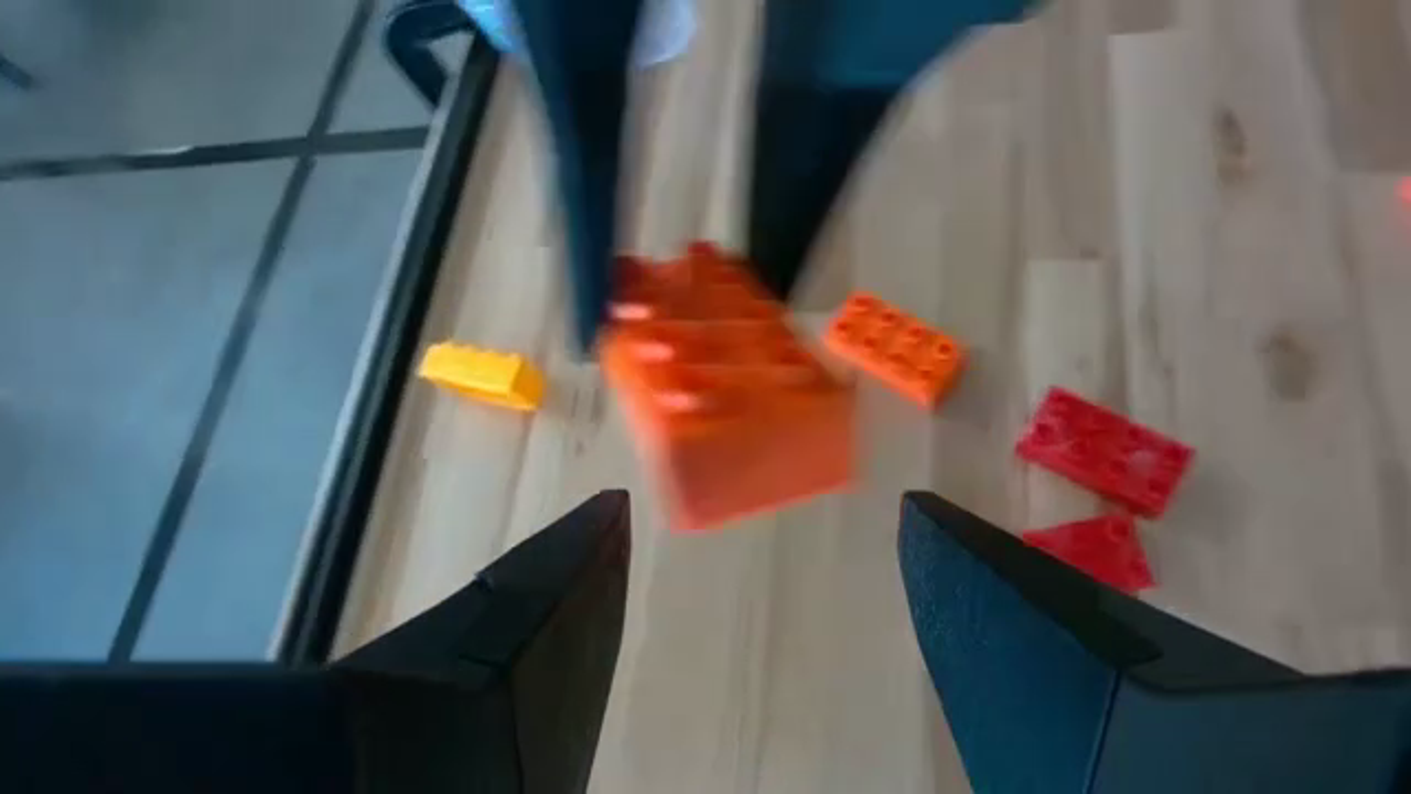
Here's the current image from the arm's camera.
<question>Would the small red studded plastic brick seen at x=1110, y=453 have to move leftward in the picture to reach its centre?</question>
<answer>yes</answer>
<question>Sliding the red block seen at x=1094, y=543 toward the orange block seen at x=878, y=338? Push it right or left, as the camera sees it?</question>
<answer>left</answer>
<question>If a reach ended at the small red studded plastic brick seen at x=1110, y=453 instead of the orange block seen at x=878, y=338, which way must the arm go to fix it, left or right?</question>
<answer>left</answer>
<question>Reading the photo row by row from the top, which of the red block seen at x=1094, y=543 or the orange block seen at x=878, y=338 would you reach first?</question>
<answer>the orange block</answer>
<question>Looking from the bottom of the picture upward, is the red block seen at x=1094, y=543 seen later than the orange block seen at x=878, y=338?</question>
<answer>no</answer>
